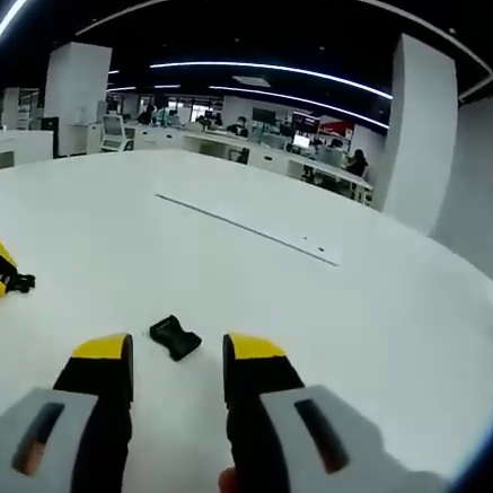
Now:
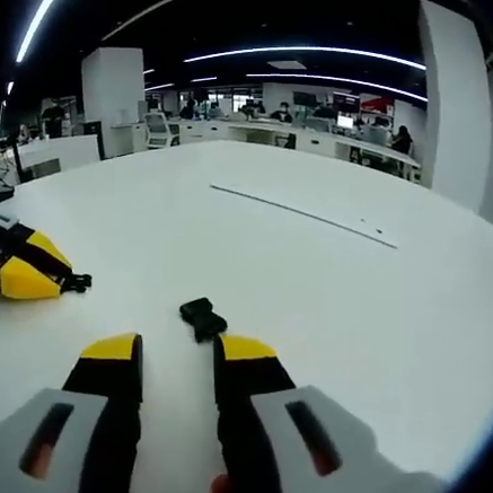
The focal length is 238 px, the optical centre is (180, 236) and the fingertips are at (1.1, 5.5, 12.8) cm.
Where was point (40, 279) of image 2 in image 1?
out of view
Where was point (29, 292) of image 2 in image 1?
out of view
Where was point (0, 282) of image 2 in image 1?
out of view
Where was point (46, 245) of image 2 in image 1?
out of view
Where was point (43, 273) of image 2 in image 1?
out of view
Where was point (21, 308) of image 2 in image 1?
out of view
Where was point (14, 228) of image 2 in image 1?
out of view
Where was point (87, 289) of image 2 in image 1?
[31, 289]
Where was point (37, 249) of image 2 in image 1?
out of view
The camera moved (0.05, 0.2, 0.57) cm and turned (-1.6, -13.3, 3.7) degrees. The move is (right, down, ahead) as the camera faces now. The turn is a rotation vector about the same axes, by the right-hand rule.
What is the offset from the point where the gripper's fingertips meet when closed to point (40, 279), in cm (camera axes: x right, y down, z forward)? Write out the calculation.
Same point in image 1: out of view, so can't triangulate
Estimated depth ~ 15.6 cm
Right of the camera ~ -10.6 cm
Down from the camera ~ 3.3 cm
Offset = (right, down, depth) - fingertips = (-10.6, 3.3, 15.6) - (1.1, 5.5, 12.8) = (-11.7, -2.2, 2.8) cm
Between the fingers? no
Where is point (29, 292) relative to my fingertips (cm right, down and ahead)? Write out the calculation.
Same point in image 1: out of view, so can't triangulate
Estimated depth ~ 15.2 cm
Right of the camera ~ -11.5 cm
Down from the camera ~ 4.3 cm
Offset = (right, down, depth) - fingertips = (-11.5, 4.3, 15.2) - (1.1, 5.5, 12.8) = (-12.6, -1.2, 2.4) cm
Between the fingers? no
